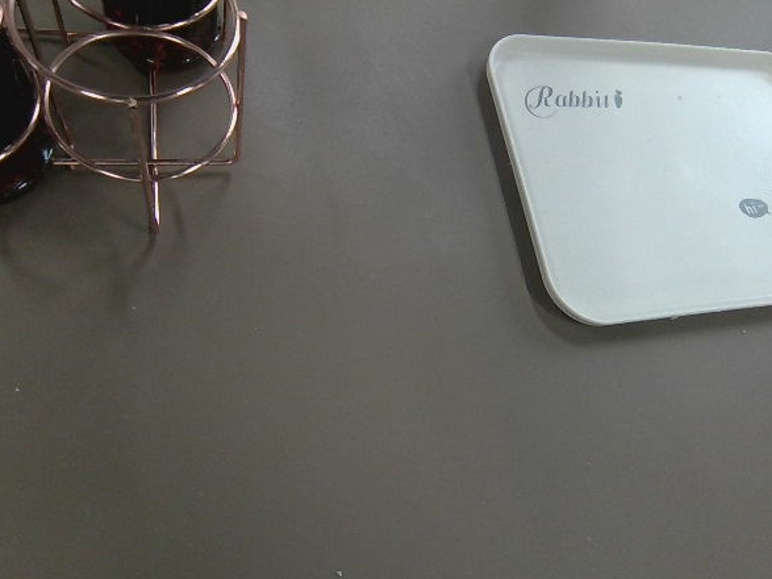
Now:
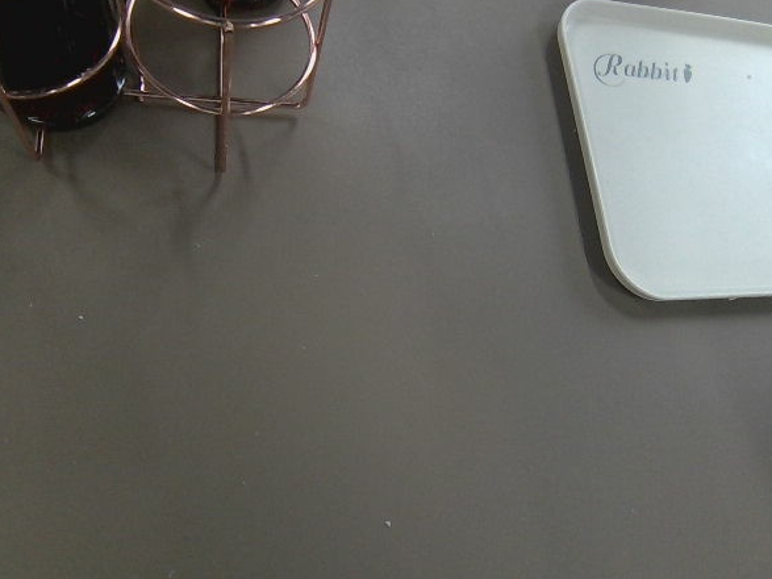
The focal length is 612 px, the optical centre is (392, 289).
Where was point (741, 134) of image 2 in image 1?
[674, 154]
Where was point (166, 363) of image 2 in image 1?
[106, 429]
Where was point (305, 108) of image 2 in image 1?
[238, 163]
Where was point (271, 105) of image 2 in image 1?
[198, 166]
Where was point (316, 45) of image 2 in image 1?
[236, 105]
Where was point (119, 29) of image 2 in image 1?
[37, 106]
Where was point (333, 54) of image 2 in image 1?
[265, 108]
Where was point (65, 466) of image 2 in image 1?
[6, 541]
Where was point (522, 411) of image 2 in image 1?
[471, 446]
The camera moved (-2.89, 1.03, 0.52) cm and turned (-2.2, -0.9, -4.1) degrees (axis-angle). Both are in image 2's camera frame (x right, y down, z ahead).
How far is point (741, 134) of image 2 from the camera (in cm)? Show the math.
In image 1: (674, 154)
Lens distortion: small
Corrected for the turn = (674, 154) rotated by (2.2, 0.9, 4.1) degrees = (698, 149)
Shift in x = 698 - 741 = -43 px
Pixels from centre = 698 - 392 = 306 px
Depth = (focal length * move right - pixels from centre * move ahead) / shift = (612 * (-2.89) - 306 * 0.52) / (-43) = (-1768.68 - 159.12) / (-43) = -1927.8 / (-43) = 44.8 cm
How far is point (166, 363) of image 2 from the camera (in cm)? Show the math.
In image 1: (106, 429)
Lens distortion: small
Corrected for the turn = (106, 429) rotated by (2.2, 0.9, 4.1) degrees = (111, 383)
Shift in x = 111 - 166 = -55 px
Pixels from centre = 111 - 392 = -281 px
Depth = (focal length * move right - pixels from centre * move ahead) / shift = (612 * (-2.89) - (-281) * 0.52) / (-55) = (-1768.68 - (-146.12)) / (-55) = -1622.56 / (-55) = 29.5 cm
